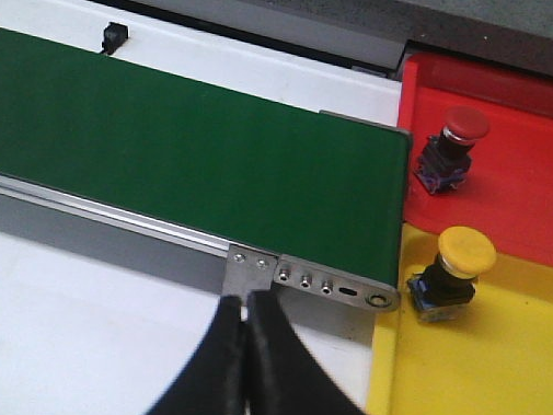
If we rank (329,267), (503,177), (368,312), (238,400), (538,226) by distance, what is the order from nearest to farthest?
(238,400), (329,267), (368,312), (538,226), (503,177)

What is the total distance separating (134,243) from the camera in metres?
0.418

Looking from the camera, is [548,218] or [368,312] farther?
[548,218]

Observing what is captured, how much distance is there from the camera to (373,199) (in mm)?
393

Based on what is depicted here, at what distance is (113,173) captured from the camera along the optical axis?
0.369 metres

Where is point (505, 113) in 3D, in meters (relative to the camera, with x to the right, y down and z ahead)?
(0.242, -0.101, 0.590)

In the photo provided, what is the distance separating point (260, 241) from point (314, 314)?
85mm

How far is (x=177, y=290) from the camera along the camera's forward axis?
1.308 feet

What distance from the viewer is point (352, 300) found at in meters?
0.354

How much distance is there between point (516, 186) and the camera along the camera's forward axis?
0.520 m

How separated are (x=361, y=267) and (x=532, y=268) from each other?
6.25 inches

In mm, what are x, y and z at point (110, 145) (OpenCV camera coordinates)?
(-121, -45, 385)

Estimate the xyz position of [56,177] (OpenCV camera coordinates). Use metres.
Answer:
(-0.149, -0.020, 0.358)

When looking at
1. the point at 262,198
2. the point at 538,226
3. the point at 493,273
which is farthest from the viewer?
the point at 538,226

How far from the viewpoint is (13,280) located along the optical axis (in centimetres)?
38.2

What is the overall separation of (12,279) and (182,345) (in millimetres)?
133

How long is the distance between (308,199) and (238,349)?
297mm

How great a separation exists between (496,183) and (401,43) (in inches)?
7.05

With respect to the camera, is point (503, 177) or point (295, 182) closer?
point (295, 182)

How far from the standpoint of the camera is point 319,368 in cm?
8.4

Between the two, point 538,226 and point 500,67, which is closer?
point 538,226

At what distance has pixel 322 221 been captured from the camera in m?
0.372

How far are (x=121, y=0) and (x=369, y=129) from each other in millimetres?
364
